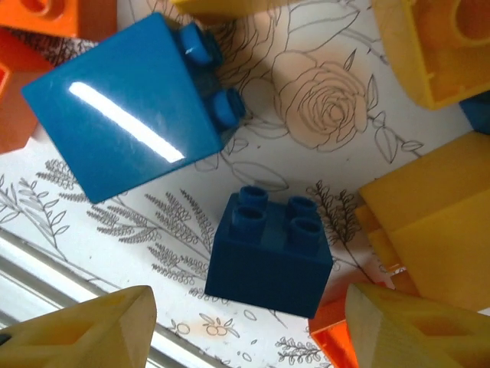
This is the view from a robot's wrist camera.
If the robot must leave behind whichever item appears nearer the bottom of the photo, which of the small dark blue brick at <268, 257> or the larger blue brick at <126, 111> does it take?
the larger blue brick
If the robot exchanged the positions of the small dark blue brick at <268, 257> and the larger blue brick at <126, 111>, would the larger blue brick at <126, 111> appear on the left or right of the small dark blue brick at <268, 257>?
right
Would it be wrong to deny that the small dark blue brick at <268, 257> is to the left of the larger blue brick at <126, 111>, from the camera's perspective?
no
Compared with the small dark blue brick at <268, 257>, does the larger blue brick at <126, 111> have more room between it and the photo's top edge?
no
